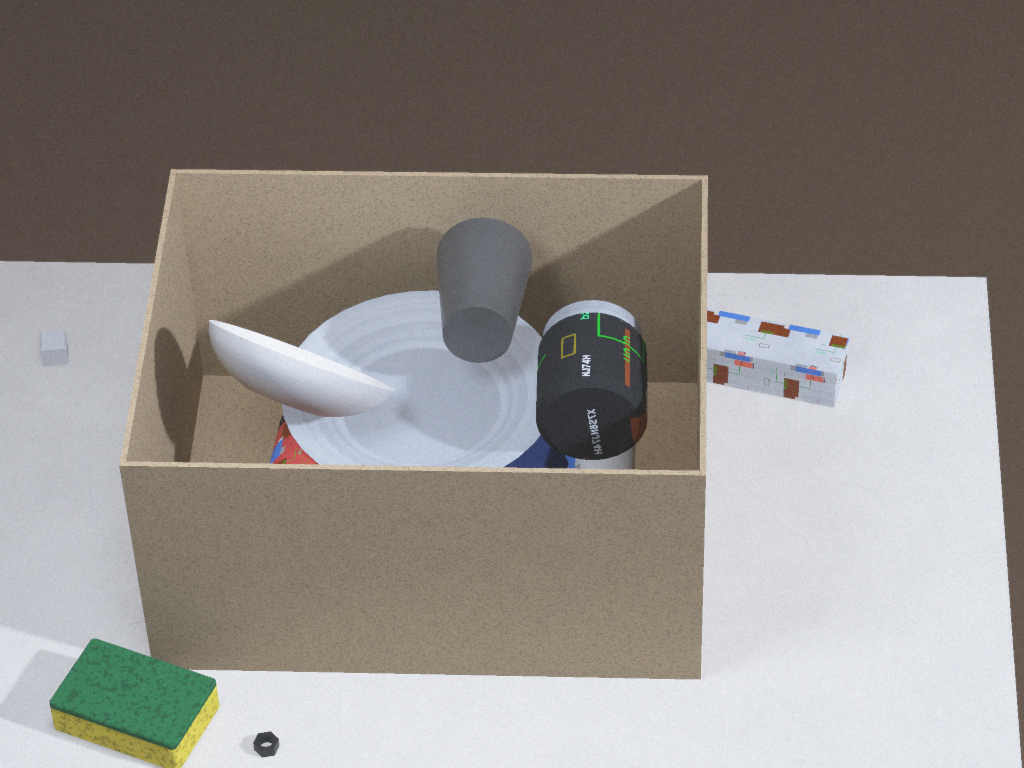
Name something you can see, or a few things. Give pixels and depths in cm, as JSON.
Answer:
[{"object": "bowl", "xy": [294, 374], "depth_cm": 228.2}, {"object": "sponge", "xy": [134, 704], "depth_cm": 232.2}]

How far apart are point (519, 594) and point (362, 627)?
12.0cm

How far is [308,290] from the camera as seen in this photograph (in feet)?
8.248

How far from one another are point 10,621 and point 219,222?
1.107 ft

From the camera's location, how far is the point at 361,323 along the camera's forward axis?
2.448 metres

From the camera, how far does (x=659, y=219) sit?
2443 mm

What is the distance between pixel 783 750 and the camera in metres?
2.319

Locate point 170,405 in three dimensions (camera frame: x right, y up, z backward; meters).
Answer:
(-0.254, -0.016, -2.422)

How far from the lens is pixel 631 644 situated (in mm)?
2340

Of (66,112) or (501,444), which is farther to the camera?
(66,112)

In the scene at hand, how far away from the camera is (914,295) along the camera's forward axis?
2.634 meters

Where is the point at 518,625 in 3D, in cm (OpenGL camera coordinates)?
(0.5, -17.2, -233.0)

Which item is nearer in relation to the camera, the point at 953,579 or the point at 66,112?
the point at 953,579

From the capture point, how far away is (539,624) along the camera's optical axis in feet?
7.640

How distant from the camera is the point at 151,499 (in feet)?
7.383

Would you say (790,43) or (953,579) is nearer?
(953,579)

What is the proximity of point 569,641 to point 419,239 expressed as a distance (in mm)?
340

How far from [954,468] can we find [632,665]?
0.322 metres
